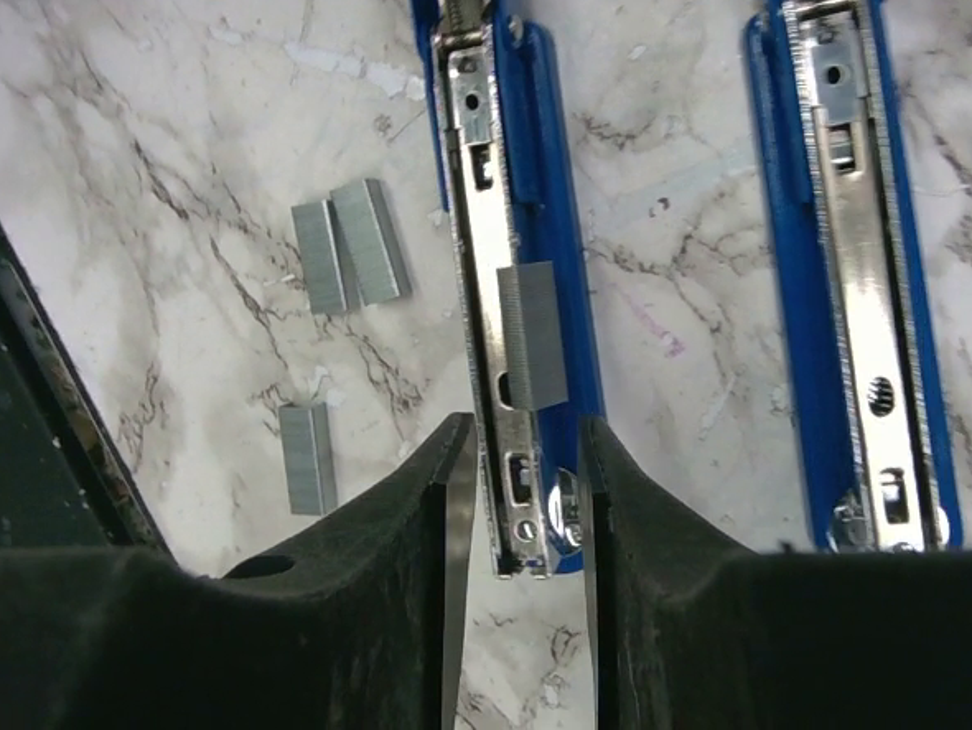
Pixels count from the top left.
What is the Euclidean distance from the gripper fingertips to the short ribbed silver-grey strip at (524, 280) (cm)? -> About 3.9 cm.
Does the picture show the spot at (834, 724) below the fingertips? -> Yes.
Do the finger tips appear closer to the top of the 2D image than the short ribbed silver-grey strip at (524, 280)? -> No.
